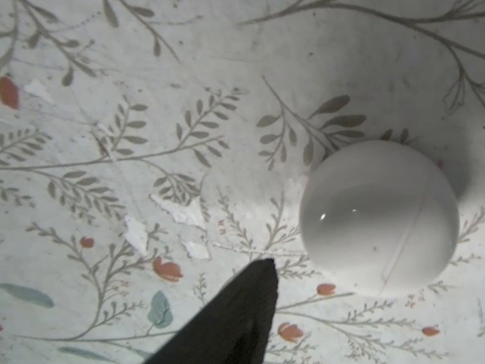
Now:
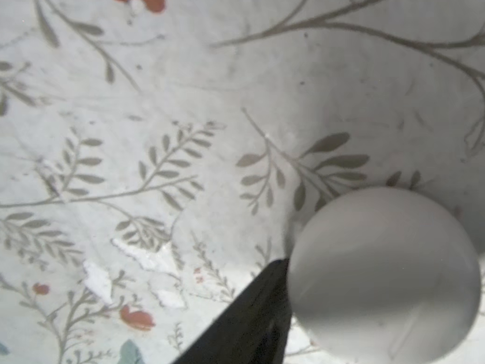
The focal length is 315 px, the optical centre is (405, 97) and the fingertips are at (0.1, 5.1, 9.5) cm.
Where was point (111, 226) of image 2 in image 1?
[150, 182]
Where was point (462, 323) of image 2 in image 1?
[443, 247]
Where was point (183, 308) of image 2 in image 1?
[208, 258]
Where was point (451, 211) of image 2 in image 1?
[436, 163]
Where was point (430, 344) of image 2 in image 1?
[417, 267]
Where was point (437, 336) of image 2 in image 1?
[422, 260]
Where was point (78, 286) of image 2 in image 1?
[119, 239]
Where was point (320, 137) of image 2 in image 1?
[326, 100]
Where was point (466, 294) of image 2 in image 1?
[445, 220]
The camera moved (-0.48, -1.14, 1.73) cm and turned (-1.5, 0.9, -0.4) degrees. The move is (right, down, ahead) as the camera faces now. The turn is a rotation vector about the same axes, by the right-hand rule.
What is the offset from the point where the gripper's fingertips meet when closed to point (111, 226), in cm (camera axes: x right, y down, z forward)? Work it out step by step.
Match in image 1: (150, 182)
Lens distortion: small
With the camera's turn undone = (150, 182) rotated by (1.5, -0.9, 0.4) degrees = (143, 172)
Shift in y = 172 - 226 = -54 px
Pixels from centre = 172 - 97 = 75 px
Depth = (focal length * move down - pixels from centre * move ahead) / shift = (315 * (-1.14) - 75 * 1.73) / (-54) = (-359.1 - 129.75) / (-54) = -488.85 / (-54) = 9.1 cm
Right of the camera ≈ -8.5 cm
Down from the camera ≈ 3.5 cm
Offset = (right, down, depth) - fingertips = (-8.5, 3.5, 9.1) - (0.1, 5.1, 9.5) = (-8.6, -1.6, -0.4) cm
Between the fingers? no
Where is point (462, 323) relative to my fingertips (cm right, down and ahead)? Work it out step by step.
Match in image 1: (443, 247)
Lens distortion: small
With the camera's turn undone = (443, 247) rotated by (1.5, -0.9, 0.4) degrees = (437, 237)
Shift in y = 237 - 323 = -86 px
Pixels from centre = 237 - 97 = 140 px
Depth = (focal length * move down - pixels from centre * move ahead) / shift = (315 * (-1.14) - 140 * 1.73) / (-86) = (-359.1 - 242.2) / (-86) = -601.3 / (-86) = 7.0 cm
Right of the camera ≈ 1.3 cm
Down from the camera ≈ 4.7 cm
Offset = (right, down, depth) - fingertips = (1.3, 4.7, 7.0) - (0.1, 5.1, 9.5) = (1.2, -0.4, -2.5) cm
Between the fingers? maybe
